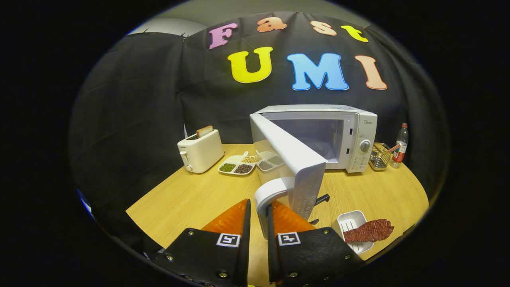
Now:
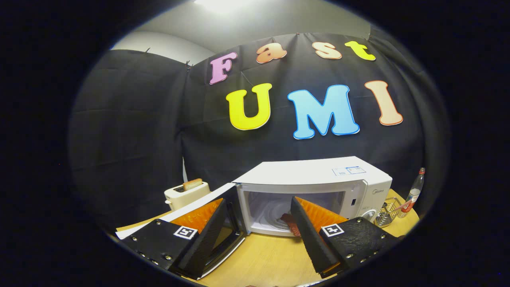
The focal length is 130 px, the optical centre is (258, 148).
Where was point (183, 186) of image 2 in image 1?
[197, 134]
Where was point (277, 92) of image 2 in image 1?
[277, 54]
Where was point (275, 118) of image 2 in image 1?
[275, 74]
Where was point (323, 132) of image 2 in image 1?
[318, 86]
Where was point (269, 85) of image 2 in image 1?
[270, 48]
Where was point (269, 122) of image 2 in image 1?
[270, 76]
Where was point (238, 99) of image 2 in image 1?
[240, 58]
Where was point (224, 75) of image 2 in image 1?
[225, 41]
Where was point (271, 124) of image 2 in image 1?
[271, 79]
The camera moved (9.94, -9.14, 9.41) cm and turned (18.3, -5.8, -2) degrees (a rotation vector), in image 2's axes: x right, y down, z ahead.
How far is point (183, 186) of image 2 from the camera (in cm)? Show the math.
In image 1: (197, 134)
Lens distortion: too large to triangulate
Depth by eye: about 45.4 cm
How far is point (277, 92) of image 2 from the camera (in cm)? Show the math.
In image 1: (277, 54)
Lens distortion: too large to triangulate
Depth by eye: about 67.2 cm
